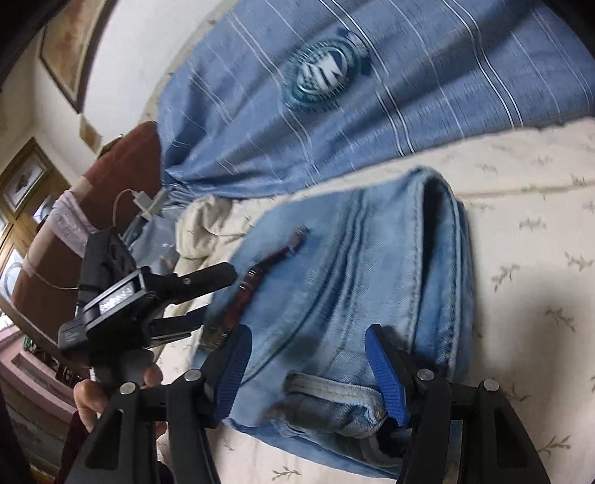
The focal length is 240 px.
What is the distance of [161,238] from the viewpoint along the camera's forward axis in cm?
51.8

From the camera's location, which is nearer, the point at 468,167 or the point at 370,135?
the point at 468,167

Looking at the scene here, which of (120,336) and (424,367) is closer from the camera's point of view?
(424,367)

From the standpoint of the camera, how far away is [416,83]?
0.22m

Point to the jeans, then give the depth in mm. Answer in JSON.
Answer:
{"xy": [359, 271], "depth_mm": 142}

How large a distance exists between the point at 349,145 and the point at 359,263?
0.24 m

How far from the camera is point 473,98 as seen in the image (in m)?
0.19

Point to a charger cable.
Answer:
(144,200)

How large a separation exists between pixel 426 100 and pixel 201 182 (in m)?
0.49

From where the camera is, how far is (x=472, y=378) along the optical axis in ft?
0.29

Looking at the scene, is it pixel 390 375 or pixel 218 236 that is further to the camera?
pixel 218 236

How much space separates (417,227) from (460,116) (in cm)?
21.8

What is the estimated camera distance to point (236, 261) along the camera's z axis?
0.21 metres

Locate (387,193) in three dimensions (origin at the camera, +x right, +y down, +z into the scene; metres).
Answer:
(0.057, -0.032, 0.143)

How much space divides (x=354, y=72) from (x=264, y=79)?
172 mm

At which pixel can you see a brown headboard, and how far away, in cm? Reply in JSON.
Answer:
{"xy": [121, 179], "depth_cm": 74.0}

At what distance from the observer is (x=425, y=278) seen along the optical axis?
11.4cm

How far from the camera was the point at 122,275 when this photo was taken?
0.598 feet

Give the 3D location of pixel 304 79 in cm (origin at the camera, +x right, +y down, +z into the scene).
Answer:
(0.8, -25.3, 30.6)

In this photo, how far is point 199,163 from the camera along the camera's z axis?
48.1 cm
